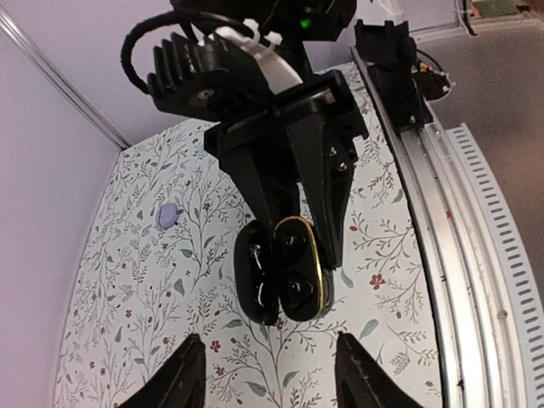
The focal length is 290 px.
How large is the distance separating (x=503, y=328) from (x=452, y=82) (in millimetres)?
415

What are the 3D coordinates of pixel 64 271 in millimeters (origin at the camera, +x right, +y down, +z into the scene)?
(-499, 173, 570)

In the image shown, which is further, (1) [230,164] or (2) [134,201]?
(2) [134,201]

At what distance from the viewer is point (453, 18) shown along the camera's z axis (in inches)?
19.51

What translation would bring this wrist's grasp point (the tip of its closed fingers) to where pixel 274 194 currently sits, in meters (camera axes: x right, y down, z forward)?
(0.002, -0.055, 0.075)

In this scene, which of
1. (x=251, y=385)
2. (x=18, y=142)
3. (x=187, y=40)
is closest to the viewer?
(x=187, y=40)

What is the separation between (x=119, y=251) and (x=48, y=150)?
352 mm

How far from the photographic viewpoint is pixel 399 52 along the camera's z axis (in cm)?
35.0

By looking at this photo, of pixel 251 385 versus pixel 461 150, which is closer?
pixel 251 385

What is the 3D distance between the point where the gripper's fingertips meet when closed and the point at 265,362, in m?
0.267

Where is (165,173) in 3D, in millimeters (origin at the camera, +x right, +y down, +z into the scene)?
(-234, -60, 624)

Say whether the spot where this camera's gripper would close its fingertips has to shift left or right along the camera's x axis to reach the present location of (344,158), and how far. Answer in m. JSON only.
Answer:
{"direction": "right", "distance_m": 0.047}

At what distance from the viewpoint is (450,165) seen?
1.142ft

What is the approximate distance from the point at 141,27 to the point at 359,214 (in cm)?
33.4

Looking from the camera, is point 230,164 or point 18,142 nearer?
point 230,164

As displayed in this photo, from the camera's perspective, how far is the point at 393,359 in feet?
0.855

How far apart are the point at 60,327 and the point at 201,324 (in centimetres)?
42.5

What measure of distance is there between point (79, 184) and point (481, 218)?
868 millimetres

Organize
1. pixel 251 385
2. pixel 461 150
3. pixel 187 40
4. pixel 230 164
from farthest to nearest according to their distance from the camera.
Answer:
pixel 461 150, pixel 251 385, pixel 230 164, pixel 187 40

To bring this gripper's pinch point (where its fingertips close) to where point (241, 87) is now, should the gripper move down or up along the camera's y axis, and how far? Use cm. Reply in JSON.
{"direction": "up", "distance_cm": 9.9}

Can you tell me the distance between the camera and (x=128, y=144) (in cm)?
85.7

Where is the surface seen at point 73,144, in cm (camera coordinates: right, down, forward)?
(-54.6, -15.5, 67.3)

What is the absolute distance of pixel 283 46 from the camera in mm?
203

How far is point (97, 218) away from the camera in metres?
0.664

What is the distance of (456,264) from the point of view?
28.3cm

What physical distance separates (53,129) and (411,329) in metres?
0.876

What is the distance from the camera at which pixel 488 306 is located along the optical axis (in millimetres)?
240
